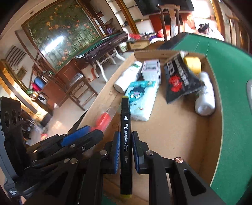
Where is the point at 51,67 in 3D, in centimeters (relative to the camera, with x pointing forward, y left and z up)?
(183.4, 190.3, 108.1)

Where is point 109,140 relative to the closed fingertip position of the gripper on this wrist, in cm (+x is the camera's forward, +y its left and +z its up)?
(2.9, 2.7, -1.6)

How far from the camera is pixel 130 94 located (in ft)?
0.56

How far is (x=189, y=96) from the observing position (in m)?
0.14

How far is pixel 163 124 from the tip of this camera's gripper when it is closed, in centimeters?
5.9

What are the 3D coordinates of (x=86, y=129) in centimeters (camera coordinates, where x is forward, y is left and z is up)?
(14.9, 6.3, -3.4)

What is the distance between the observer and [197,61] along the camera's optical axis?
0.449 ft

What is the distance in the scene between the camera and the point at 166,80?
15.9 cm

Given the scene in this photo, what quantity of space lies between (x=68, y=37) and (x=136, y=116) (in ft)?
9.81

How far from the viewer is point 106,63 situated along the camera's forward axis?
2.48 metres

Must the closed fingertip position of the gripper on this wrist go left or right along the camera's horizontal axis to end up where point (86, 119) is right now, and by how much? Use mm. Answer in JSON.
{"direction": "left", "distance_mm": 72}

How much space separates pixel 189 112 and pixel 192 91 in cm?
3.4

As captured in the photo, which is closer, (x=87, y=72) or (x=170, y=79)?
(x=170, y=79)

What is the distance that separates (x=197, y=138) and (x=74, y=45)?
3.02 m

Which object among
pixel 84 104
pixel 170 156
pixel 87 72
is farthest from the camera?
pixel 87 72

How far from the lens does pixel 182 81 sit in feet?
0.43

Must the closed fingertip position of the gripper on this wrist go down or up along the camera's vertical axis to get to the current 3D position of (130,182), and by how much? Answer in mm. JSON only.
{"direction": "down", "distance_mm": 40}

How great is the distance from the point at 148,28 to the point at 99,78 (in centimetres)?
182.1

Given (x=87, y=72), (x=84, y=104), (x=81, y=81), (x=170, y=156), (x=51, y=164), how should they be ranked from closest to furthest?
1. (x=51, y=164)
2. (x=170, y=156)
3. (x=81, y=81)
4. (x=84, y=104)
5. (x=87, y=72)

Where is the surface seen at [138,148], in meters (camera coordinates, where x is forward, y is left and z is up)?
(0.086, -0.013, -0.037)

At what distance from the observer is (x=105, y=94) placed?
196 millimetres

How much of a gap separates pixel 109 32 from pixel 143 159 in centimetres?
335.9

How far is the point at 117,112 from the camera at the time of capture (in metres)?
0.19

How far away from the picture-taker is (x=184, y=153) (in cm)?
10.1

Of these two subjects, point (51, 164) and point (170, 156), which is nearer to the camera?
point (51, 164)

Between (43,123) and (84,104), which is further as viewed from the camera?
(43,123)

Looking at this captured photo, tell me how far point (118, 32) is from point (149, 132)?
3279mm
